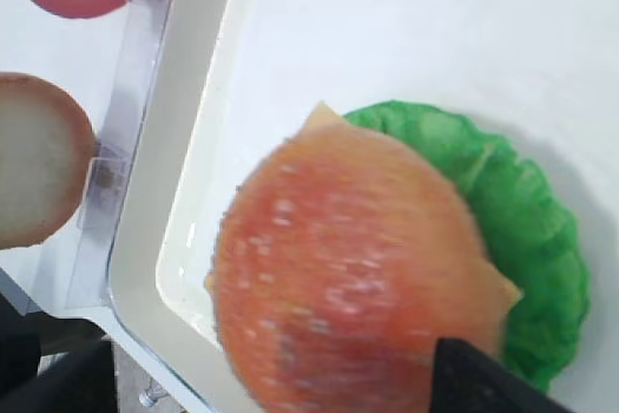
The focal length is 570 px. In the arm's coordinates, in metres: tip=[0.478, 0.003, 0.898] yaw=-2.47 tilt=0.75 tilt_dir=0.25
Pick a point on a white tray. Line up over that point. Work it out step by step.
White tray: at (547, 69)
Going straight down, the gripper lands at: (318, 360)
Gap right in the image: about 0.021 m
Gap up in the image: about 0.080 m
Image right, in the arm's axes = (cos(yaw), sin(yaw)) = (cos(-2.47), sin(-2.47)) = (-0.783, -0.622)
Image up, in the arm's axes = (-sin(yaw), cos(yaw)) = (0.622, -0.783)
Move = gap right * image right + gap up * image up = 0.021 * (-0.783, -0.622) + 0.080 * (0.622, -0.783) = (0.033, -0.076) m
New position = tip + move = (0.478, 0.003) + (0.033, -0.076) = (0.511, -0.073) m
Distance to move = sqrt(0.033^2 + (-0.076)^2) = 0.083 m
Lined up already (within 0.02 m)? 0.083 >= 0.02, so no
